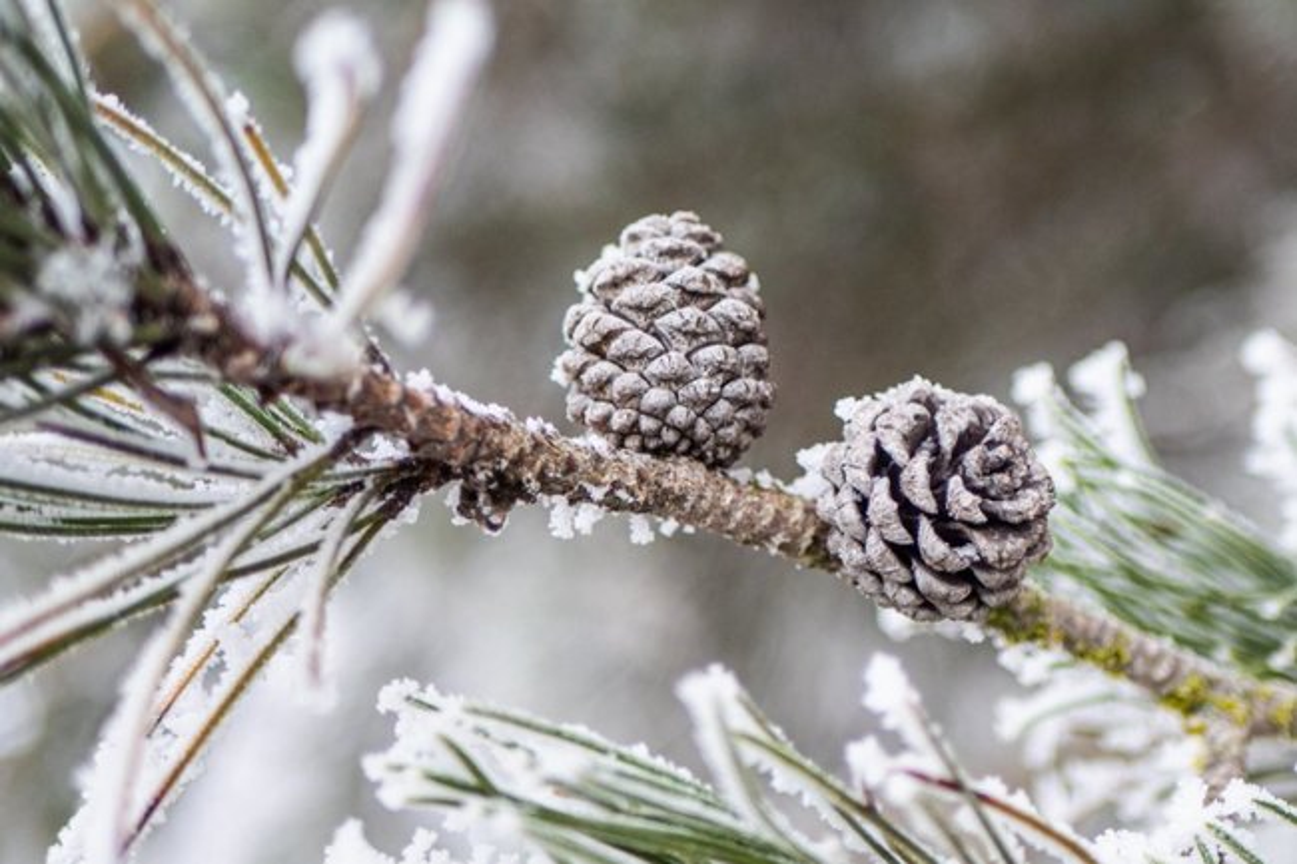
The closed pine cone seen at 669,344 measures 3.5 cm across.
